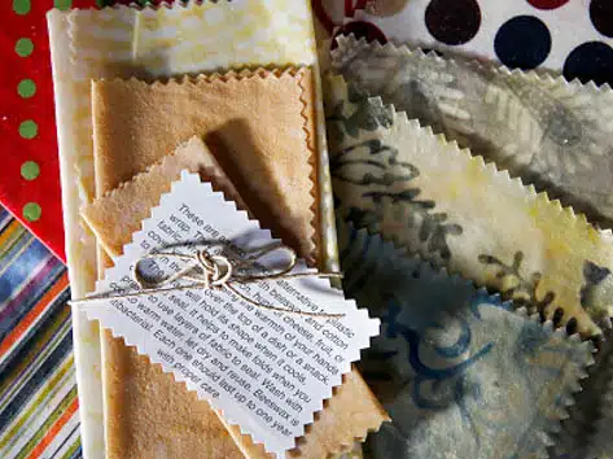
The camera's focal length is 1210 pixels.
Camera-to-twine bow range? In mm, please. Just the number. 361
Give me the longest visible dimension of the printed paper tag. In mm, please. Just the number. 77
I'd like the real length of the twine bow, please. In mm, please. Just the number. 81
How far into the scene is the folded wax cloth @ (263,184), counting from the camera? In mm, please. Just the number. 378
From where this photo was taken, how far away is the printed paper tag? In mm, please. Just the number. 368
